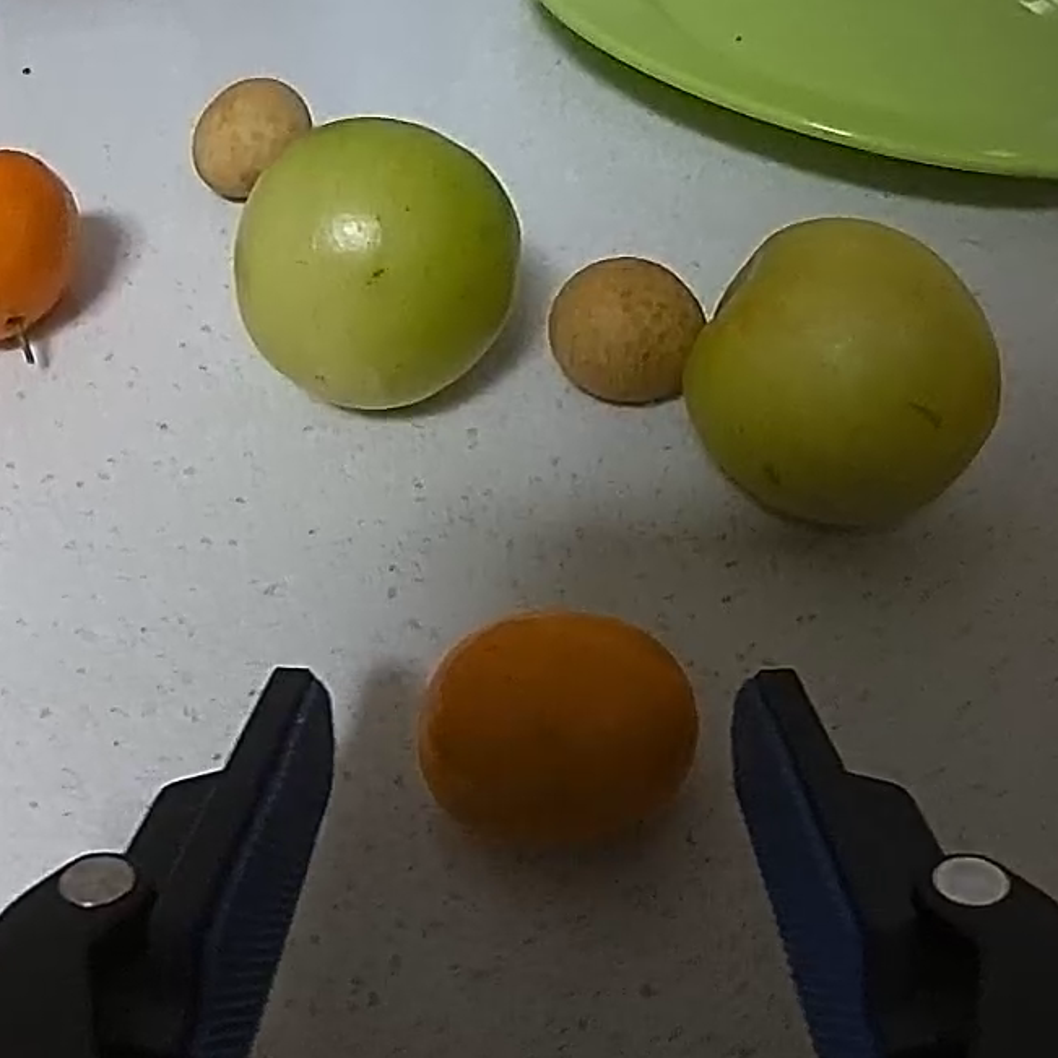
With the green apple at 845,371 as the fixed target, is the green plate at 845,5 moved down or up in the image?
Down.
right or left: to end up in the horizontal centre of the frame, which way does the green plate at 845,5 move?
Left.
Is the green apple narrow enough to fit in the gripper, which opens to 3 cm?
No.
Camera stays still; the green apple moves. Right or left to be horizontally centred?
Left.
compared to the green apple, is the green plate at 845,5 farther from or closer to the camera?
Farther.
